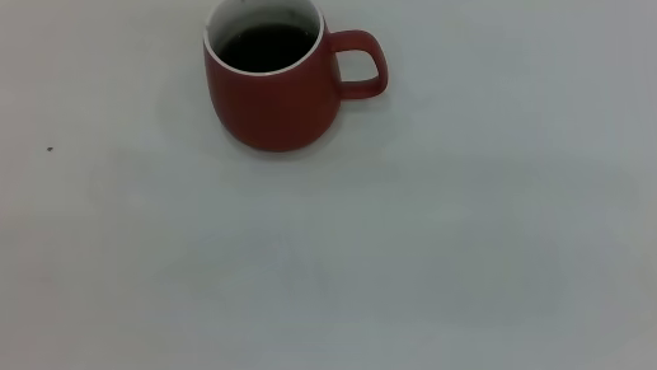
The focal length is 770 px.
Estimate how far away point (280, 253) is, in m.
0.53
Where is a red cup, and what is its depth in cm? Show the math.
Position in the image: (273, 94)
Opposite edges: (215, 110), (327, 28)
Size in the image = √((327 - 215)² + (110 - 28)²) = 139 px
Actual size ≈ 10.0 cm
Distance = focal length · actual size / size in the image = 770 · 10.0 / 139 = 55.4 cm
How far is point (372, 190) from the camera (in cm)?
55.8
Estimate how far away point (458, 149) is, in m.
0.57
